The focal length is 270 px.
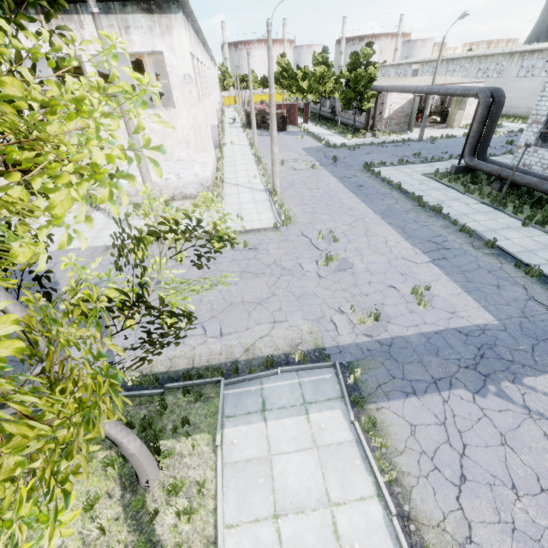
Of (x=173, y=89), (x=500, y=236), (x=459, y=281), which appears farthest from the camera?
(x=173, y=89)

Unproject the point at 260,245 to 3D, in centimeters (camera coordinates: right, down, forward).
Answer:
(-64, -139, 1325)

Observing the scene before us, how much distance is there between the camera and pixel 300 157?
2697 centimetres

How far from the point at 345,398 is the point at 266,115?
44.4m

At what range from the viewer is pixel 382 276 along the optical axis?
10.7m

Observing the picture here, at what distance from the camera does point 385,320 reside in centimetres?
877

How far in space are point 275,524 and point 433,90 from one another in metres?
28.1

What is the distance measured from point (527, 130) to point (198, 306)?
2523 cm

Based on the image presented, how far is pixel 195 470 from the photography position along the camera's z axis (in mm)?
5680

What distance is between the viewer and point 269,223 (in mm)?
15250

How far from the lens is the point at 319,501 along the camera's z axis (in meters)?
5.13

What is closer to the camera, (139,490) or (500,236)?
(139,490)

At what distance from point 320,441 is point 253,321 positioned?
4109mm

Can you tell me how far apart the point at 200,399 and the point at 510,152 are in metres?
31.9

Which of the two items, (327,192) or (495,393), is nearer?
(495,393)

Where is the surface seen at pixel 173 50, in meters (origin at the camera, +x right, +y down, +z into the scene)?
(-5.32, -11.84, 14.48)

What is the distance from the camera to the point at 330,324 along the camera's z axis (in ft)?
28.9

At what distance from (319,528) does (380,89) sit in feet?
117

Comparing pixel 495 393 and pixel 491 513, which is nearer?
pixel 491 513

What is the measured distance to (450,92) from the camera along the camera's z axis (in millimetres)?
19906

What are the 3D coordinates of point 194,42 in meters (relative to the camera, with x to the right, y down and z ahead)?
(-5.53, -16.17, 19.12)

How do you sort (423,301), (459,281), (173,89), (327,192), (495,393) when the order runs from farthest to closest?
(327,192), (173,89), (459,281), (423,301), (495,393)

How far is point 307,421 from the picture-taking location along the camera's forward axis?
6.37 metres
